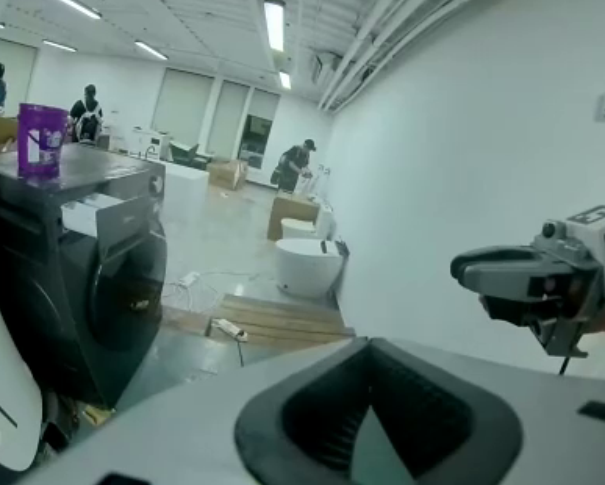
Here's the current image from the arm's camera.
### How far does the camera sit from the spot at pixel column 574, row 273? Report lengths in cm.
11.8 cm

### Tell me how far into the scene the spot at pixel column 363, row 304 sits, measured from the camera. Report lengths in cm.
196.6 cm

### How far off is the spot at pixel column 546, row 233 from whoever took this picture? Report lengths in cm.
15.9 cm

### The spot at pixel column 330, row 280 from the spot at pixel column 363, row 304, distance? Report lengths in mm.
594 mm

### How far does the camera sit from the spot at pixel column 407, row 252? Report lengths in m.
1.462 m

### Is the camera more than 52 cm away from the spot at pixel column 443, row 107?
yes

